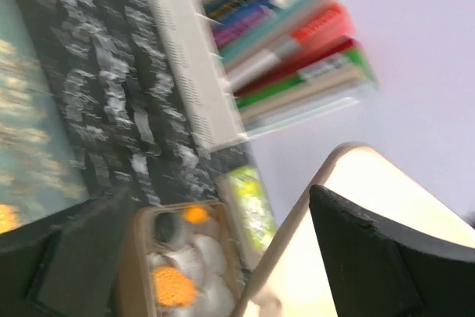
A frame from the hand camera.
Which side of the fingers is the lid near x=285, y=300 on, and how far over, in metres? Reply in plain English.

Seen from the wrist camera, the lid near x=285, y=300 is offset from the fingertips by 0.04 metres to the right.

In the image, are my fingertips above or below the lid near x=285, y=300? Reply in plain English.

In the image, the fingertips are above the lid near x=285, y=300.

